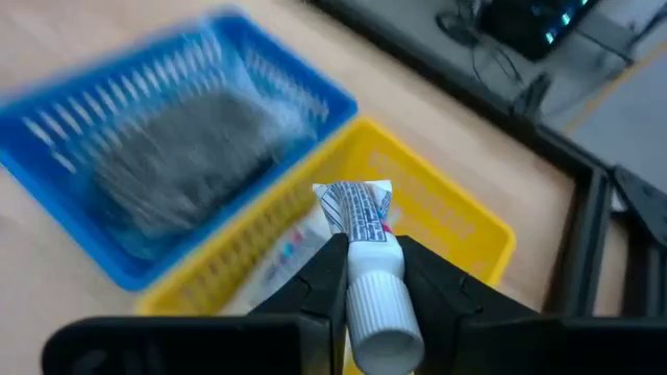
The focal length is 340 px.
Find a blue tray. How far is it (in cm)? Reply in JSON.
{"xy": [58, 121], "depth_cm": 17.2}
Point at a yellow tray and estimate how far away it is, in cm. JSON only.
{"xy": [441, 217], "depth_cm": 20.5}
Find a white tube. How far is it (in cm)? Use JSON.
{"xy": [386, 334], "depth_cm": 6.9}
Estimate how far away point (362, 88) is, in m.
0.309
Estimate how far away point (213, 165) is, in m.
0.171
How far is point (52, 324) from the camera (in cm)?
16.1
